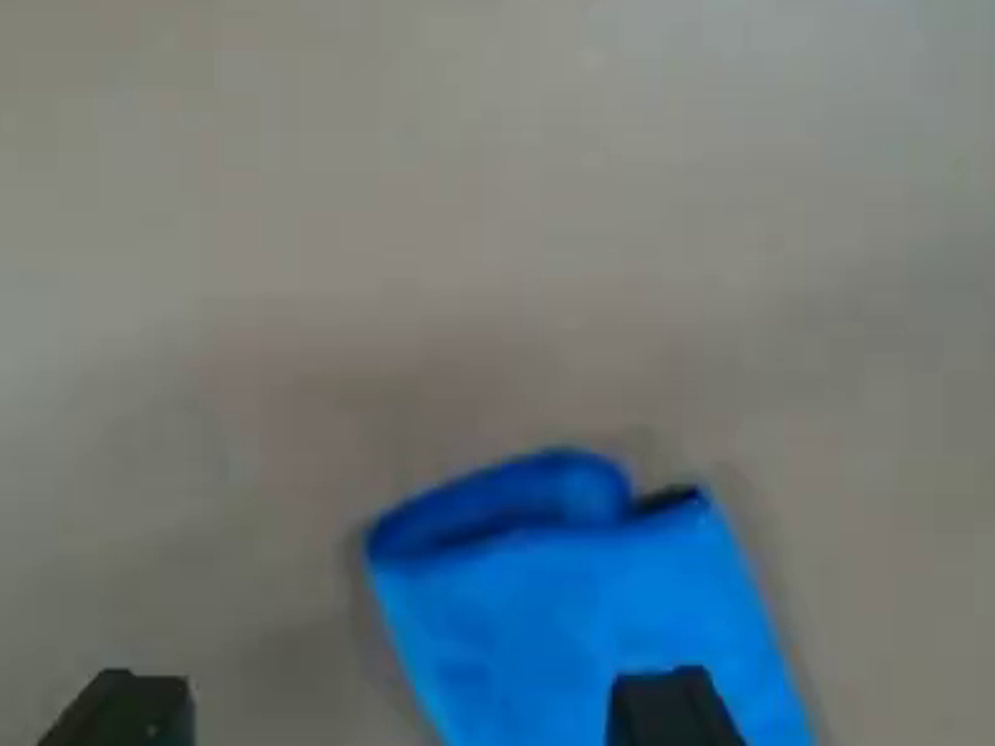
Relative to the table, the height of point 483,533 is 2.6 centimetres.
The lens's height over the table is 29.9 centimetres.
